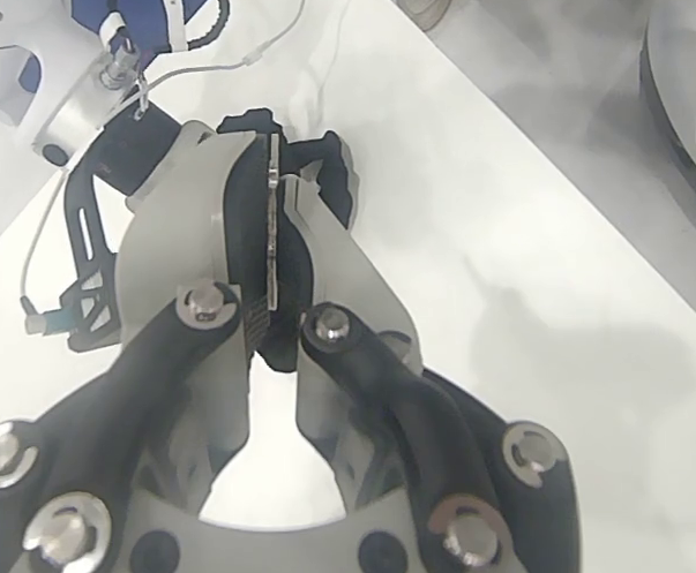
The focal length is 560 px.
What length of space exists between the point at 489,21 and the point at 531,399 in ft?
2.840

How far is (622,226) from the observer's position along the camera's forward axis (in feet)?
3.053

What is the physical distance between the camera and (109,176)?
313 millimetres

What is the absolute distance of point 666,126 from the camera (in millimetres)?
717

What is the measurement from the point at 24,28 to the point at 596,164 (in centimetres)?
91.0

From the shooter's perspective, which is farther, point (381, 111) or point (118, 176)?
point (381, 111)

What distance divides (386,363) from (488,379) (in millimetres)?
300

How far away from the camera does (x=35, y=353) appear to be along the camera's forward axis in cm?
56.0

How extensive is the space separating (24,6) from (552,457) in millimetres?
293

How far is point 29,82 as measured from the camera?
27.6cm

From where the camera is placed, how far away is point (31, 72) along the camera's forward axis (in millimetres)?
272

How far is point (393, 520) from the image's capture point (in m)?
0.073

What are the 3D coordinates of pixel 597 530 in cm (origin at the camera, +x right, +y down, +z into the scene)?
(14.0, 13.7, 35.3)

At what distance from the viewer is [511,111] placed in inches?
39.16

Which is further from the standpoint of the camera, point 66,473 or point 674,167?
point 674,167

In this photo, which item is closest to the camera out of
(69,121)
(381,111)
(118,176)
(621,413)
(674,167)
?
(69,121)

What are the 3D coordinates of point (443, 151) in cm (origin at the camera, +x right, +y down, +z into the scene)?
(6.7, -9.3, 38.4)

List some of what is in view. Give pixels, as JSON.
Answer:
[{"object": "key", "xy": [275, 232]}]
